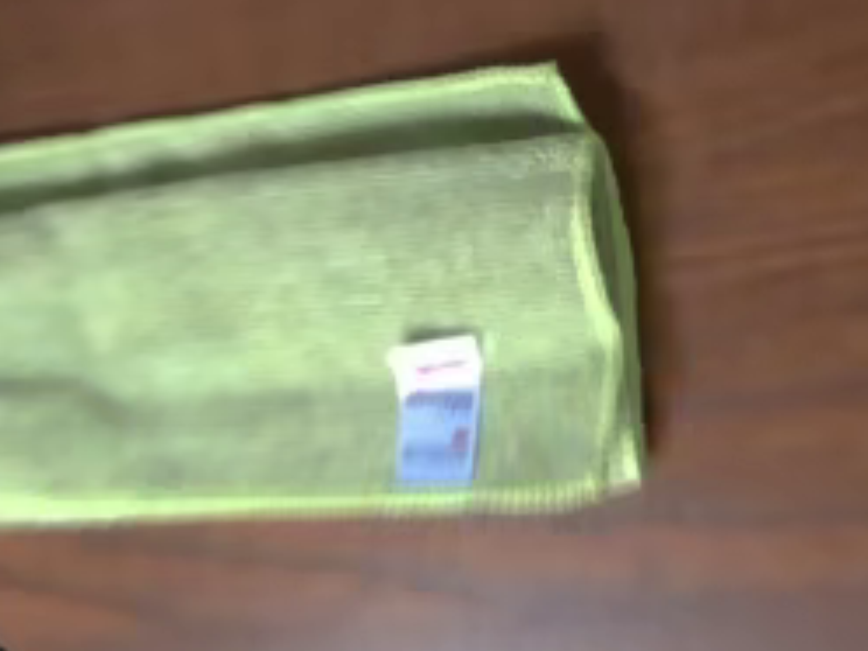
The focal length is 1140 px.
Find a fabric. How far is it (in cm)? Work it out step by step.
Position in the image: (64, 327)
Edge pixels: (112, 132), (136, 516)
Size in the image = sqrt((136 - 112)**2 + (516 - 132)**2) = 385 px
True size ~ 11.1 cm
Distance from the camera = focal length * true size / size in the image = 1140 * 11.1 / 385 = 32.9 cm
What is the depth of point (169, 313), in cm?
30.0
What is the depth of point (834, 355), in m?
0.269
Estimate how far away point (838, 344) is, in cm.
26.9
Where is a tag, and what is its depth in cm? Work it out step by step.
Position in the image: (439, 365)
Edge pixels: (435, 341), (435, 484)
Size in the image = 484 - 341 = 143 px
True size ~ 3.5 cm
Distance from the camera = focal length * true size / size in the image = 1140 * 3.5 / 143 = 27.9 cm
